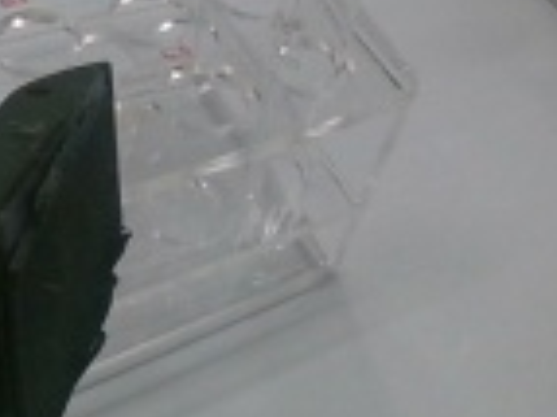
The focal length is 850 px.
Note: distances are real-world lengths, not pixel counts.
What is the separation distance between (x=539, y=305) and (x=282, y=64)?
10.9 cm

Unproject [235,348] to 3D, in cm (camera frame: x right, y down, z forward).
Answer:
(-1.0, 3.3, 21.0)

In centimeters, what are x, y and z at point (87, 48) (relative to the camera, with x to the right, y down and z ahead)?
(-3.7, -3.1, 16.3)

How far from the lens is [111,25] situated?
16.7 cm

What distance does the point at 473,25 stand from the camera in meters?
0.299

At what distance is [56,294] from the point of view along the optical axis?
0.267 feet

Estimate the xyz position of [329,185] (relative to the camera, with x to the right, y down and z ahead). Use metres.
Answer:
(0.012, -0.006, 0.201)

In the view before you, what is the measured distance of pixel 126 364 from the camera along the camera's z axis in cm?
20.2

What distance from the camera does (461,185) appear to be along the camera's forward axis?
253mm

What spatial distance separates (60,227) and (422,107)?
0.203 metres

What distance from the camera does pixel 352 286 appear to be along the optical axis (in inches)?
8.92

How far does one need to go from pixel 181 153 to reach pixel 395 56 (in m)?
0.051

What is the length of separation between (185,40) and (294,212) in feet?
0.174

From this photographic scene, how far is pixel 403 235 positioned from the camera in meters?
0.239

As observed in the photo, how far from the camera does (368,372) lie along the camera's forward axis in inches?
8.37

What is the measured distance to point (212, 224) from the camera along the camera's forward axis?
188mm

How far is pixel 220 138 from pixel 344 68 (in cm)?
3.2

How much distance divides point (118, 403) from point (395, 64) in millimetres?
98
